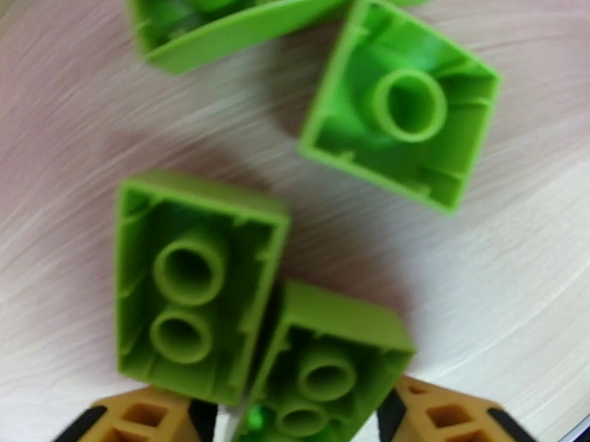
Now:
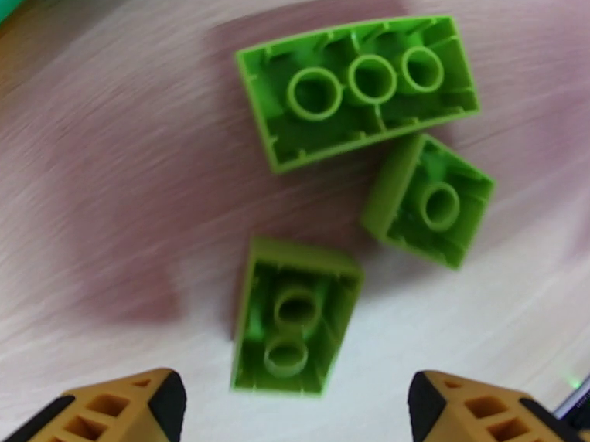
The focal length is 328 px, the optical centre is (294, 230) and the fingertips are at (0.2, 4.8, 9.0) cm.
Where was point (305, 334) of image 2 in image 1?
[203, 308]
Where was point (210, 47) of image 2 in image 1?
out of view
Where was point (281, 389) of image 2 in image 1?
[182, 380]
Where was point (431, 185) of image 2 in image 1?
[392, 73]
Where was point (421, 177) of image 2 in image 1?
[378, 64]
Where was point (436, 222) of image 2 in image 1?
[410, 133]
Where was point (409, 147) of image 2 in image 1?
[349, 20]
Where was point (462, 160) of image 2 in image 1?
[440, 36]
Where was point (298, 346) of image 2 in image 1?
[195, 324]
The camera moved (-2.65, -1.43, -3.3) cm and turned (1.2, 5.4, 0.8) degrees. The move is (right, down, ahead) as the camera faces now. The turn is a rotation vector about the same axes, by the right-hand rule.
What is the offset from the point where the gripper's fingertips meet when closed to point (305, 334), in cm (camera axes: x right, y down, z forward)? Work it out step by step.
Match in image 1: (203, 308)
Lens distortion: small
With the camera's turn undone = (203, 308) rotated by (-1.2, -5.4, -0.8) degrees = (169, 319)
Shift in x = 169 - 305 = -136 px
Pixels from centre = 169 - 294 = -125 px
Depth = (focal length * move right - pixels from centre * move ahead) / shift = (328 * (-2.65) - (-125) * (-3.3)) / (-136) = (-869.2 - 412.5) / (-136) = -1281.7 / (-136) = 9.4 cm
Right of the camera = (x - centre x) * depth / focal length = (305 - 294) * 9.4 / 328 = 0.3 cm
Down from the camera = (y - centre y) * depth / focal length = (334 - 230) * 9.4 / 328 = 3.0 cm
Offset = (right, down, depth) - fingertips = (0.3, 3.0, 9.4) - (0.2, 4.8, 9.0) = (0.1, -1.8, 0.4) cm
Is that point where the fingertips would close? maybe
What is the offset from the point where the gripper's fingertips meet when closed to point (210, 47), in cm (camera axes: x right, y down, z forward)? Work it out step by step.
Match in image 1: out of view, so can't triangulate
Depth: about 8.5 cm
Right of the camera: about -2.6 cm
Down from the camera: about -5.6 cm
Offset = (right, down, depth) - fingertips = (-2.6, -5.6, 8.5) - (0.2, 4.8, 9.0) = (-2.8, -10.4, -0.5) cm
Is that point where the fingertips would close? no
